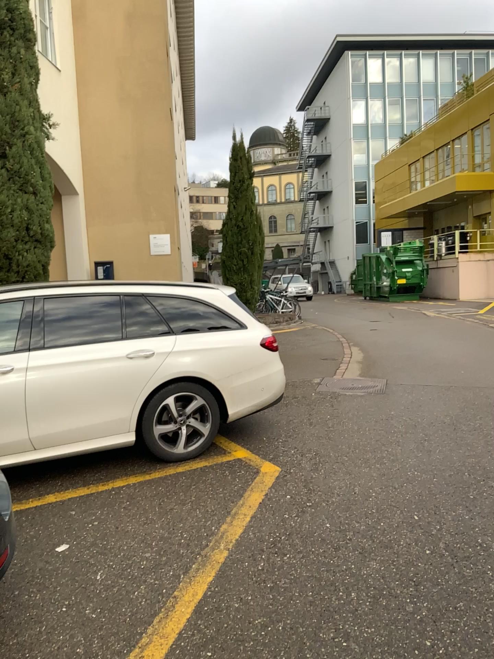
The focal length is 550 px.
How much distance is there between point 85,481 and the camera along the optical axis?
4086 millimetres

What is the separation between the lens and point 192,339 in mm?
4707

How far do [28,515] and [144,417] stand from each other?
1125 millimetres

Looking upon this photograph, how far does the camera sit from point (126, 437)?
4.26m

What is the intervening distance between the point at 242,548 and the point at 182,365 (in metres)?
1.70

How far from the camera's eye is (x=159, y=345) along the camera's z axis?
4523 mm

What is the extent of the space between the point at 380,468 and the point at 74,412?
91.7 inches

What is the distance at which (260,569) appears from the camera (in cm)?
285

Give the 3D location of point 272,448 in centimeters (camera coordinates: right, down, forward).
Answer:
(23, 106, 465)

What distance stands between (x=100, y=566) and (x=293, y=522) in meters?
1.15

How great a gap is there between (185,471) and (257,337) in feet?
4.45

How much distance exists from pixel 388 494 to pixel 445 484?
0.46 m

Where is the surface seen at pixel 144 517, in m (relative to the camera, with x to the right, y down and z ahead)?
(-0.64, 1.23, 3.48)

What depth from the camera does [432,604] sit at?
2527mm

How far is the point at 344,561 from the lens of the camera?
290cm

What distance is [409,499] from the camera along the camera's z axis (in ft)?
11.9

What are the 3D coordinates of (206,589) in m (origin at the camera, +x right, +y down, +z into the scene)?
(-0.20, 1.31, 2.69)

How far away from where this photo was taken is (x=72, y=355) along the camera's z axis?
13.5 ft
